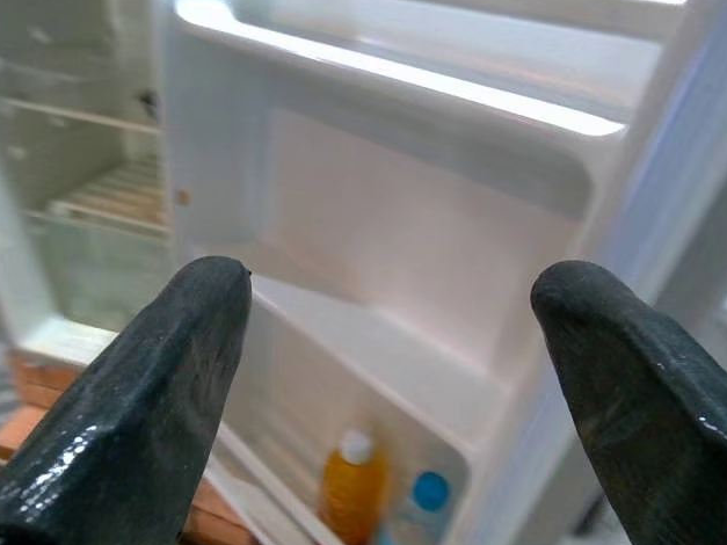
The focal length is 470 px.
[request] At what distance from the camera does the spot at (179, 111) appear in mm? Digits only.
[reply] 381
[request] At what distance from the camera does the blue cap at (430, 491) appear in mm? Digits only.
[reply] 387
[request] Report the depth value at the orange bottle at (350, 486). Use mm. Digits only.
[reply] 444
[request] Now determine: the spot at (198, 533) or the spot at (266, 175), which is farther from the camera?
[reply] spot at (198, 533)
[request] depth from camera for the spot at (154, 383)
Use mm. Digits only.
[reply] 61
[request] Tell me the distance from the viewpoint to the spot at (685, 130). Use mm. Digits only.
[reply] 167
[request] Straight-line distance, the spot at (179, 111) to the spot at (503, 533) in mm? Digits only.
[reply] 405
